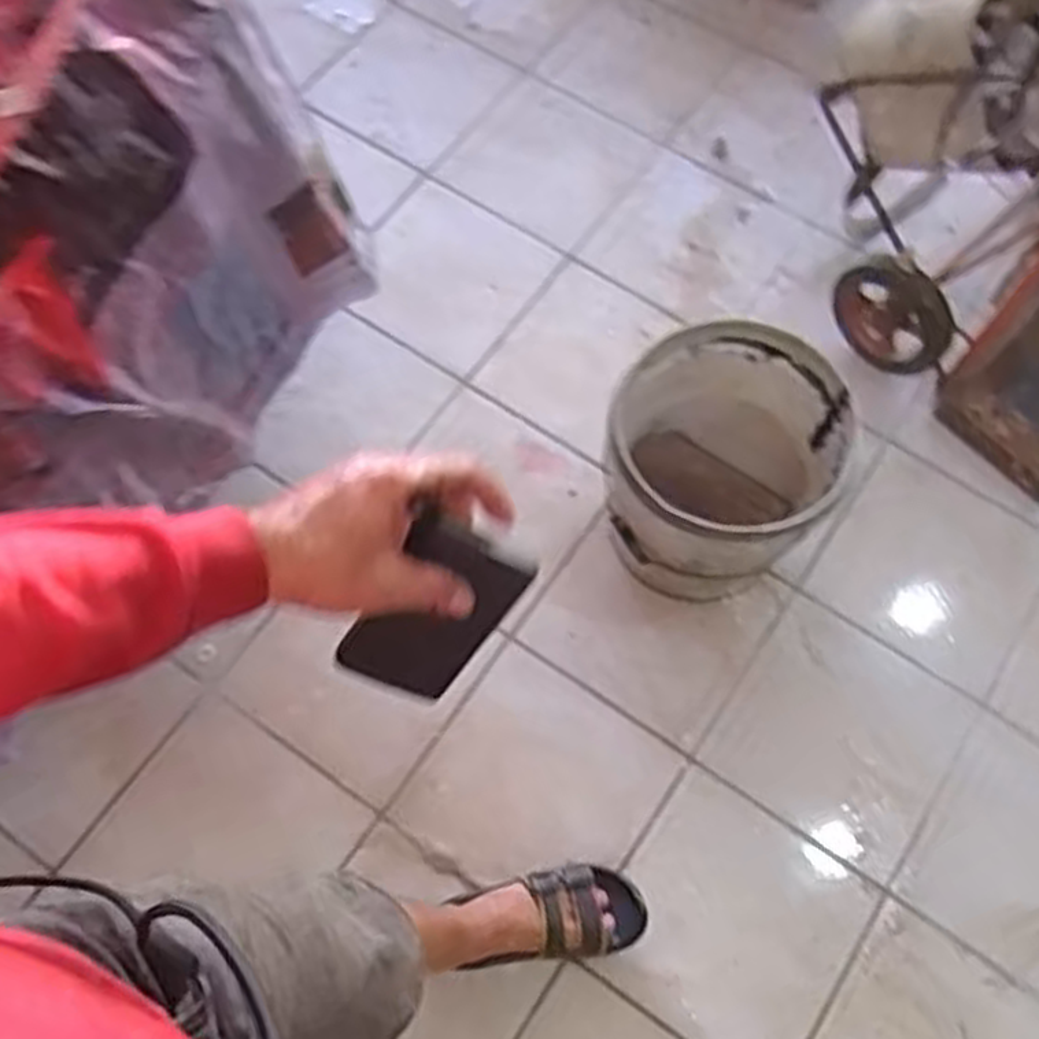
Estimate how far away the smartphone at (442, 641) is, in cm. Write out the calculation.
Edges: (475, 530), (386, 686)
True size parallel to the image plane: about 10.5 cm
Size in the image = sqrt((475 - 386)^2 + (686 - 530)^2) = 180 px
Focal length: about 1040 px
Distance from the camera = focal length * true size / size in the image = 1040 * 10.5 / 180 = 60.7 cm
